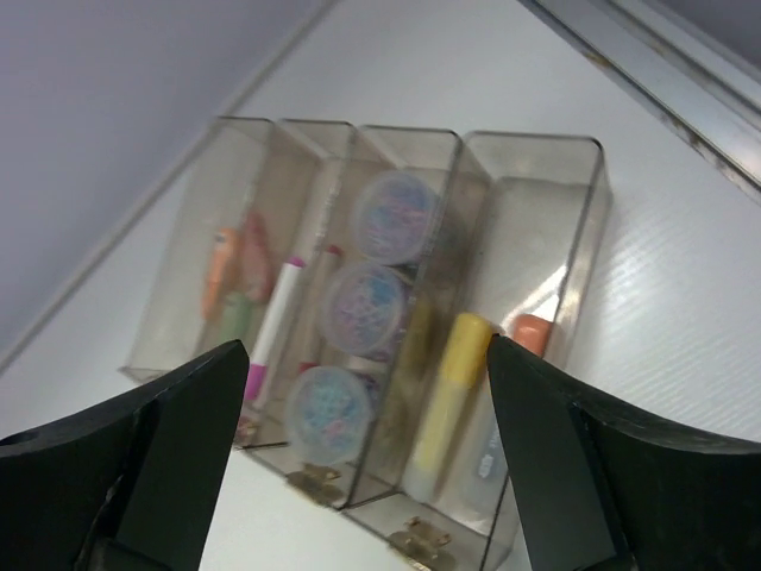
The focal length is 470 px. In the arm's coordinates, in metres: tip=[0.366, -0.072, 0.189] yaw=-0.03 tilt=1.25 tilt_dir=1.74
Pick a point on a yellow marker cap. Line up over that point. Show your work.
Yellow marker cap: at (464, 357)
Going straight down, the gripper lands at: (517, 392)
Gap right in the image ≈ -0.024 m
Gap up in the image ≈ 0.020 m
Image right, in the arm's axes = (cos(yaw), sin(yaw)) = (cos(-0.03), sin(-0.03)) = (1.000, -0.030)
Image up, in the arm's axes = (-sin(yaw), cos(yaw)) = (0.030, 1.000)
Move = gap right · image right + gap up · image up = -0.024 · (1.000, -0.030) + 0.020 · (0.030, 1.000) = (-0.023, 0.021) m
New position = tip + move = (0.366, -0.072) + (-0.023, 0.021) = (0.343, -0.051) m
Length of the move = √((-0.023)² + 0.021²) = 0.031 m
Lined up already (within 0.02 m)? 0.031 ≥ 0.02, so no
